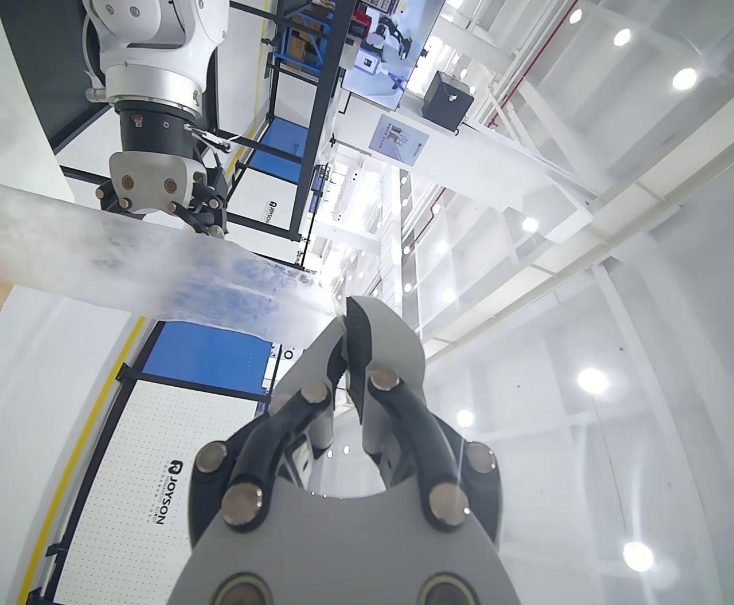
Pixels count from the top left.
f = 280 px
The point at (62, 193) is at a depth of 0.5 metres.
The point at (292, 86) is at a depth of 3.5 metres.
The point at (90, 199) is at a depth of 1.2 metres.
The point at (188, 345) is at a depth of 2.1 metres.
